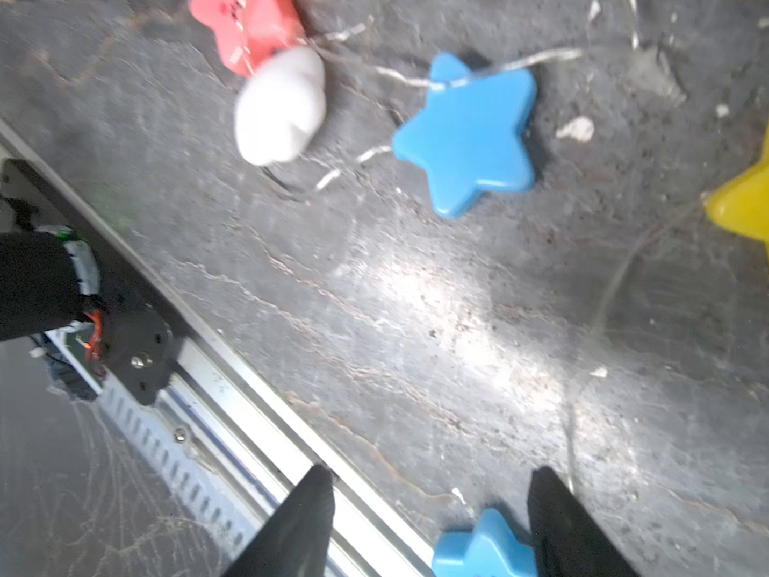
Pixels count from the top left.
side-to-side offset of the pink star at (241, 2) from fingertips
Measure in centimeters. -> Around 9.0 centimeters left.
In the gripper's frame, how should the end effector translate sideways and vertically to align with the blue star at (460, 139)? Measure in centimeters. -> Move the gripper 0.8 centimeters right and 7.0 centimeters up.
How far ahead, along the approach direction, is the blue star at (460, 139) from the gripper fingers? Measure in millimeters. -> It's 84 millimeters.
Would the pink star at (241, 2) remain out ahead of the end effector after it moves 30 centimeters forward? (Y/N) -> N
